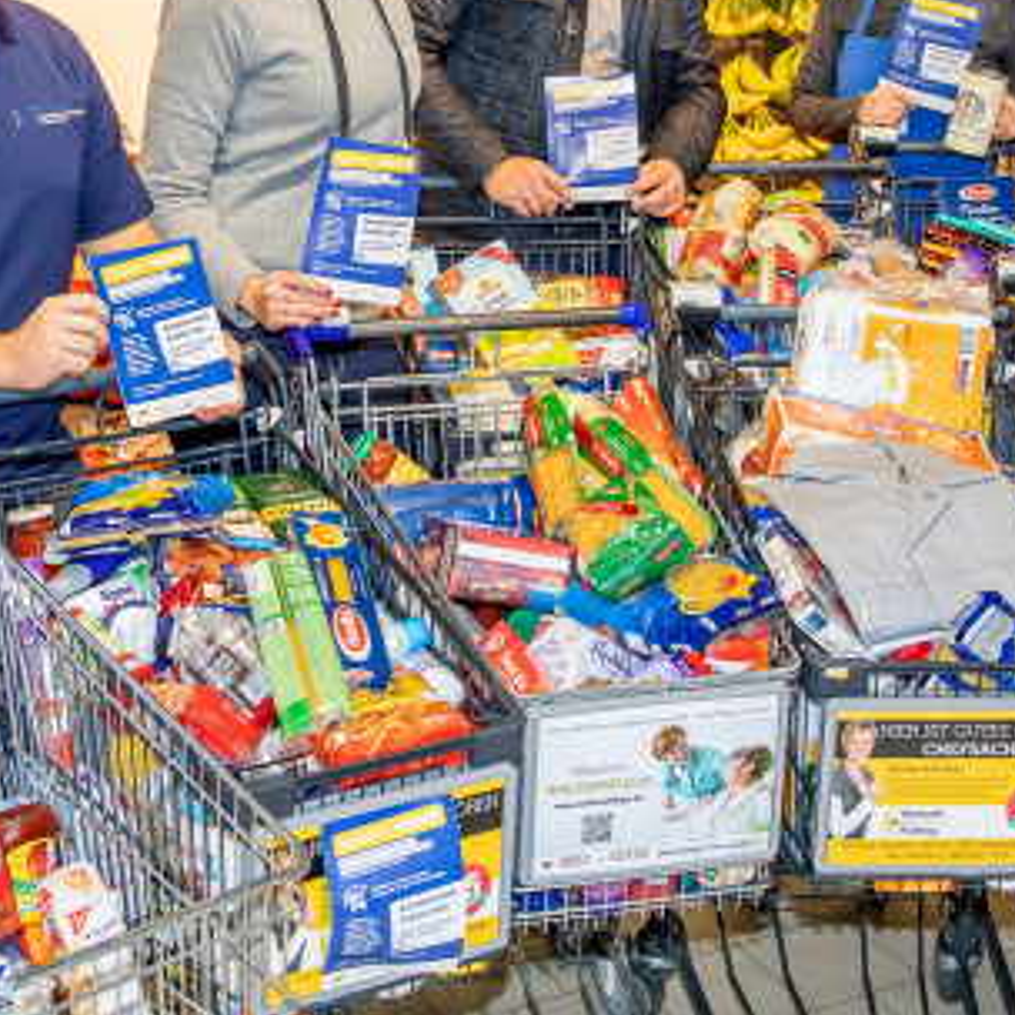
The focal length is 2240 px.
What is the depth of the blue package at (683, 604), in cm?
274.0
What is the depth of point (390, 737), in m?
2.479
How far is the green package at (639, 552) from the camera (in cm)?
277.3
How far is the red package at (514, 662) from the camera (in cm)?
270.9
